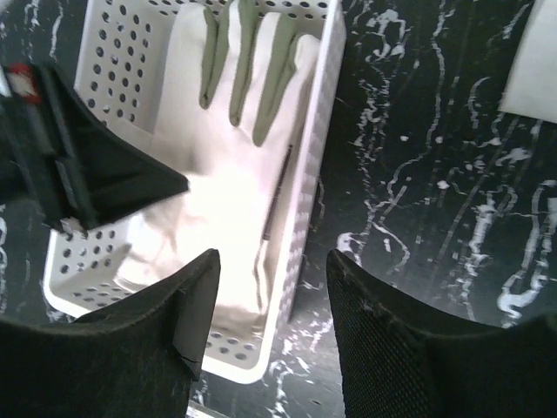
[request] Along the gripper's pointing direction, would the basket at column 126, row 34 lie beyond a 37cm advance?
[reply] Nope
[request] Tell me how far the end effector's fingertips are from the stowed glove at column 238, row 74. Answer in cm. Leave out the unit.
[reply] 17.6
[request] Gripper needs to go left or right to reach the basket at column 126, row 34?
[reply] left
